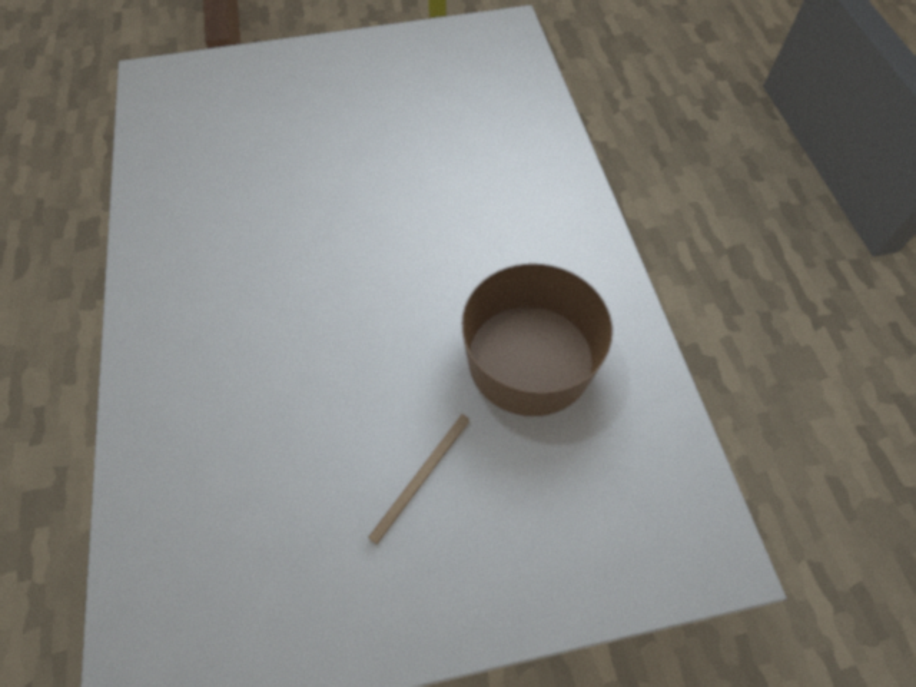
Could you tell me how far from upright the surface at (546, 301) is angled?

7 deg.

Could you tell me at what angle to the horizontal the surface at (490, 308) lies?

83 deg.

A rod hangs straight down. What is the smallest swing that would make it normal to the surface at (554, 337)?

0 deg.

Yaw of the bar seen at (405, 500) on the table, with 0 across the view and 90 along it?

55 deg.

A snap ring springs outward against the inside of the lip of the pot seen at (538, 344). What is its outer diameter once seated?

0.237 m.

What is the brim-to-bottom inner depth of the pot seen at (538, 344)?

0.116 m.

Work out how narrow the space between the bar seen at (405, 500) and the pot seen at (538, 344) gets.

0.048 m.

